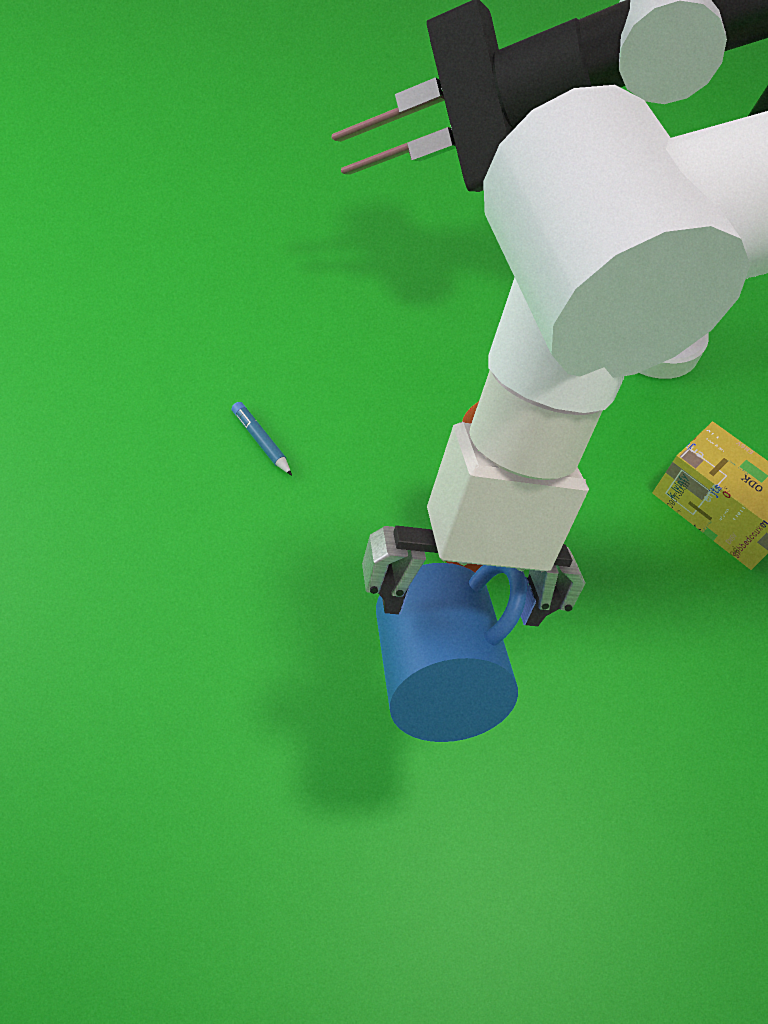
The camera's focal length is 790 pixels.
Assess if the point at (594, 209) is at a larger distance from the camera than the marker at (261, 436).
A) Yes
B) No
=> B
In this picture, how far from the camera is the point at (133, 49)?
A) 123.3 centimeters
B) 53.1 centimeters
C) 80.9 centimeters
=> A
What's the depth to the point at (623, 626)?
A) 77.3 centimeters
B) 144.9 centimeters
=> A
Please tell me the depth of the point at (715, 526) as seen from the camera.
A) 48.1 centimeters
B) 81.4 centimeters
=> B
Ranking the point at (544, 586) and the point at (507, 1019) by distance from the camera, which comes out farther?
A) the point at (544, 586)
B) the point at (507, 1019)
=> B
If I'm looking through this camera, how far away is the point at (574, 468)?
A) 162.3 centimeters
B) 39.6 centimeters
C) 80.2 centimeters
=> B
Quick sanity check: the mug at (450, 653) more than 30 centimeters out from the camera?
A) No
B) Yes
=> B
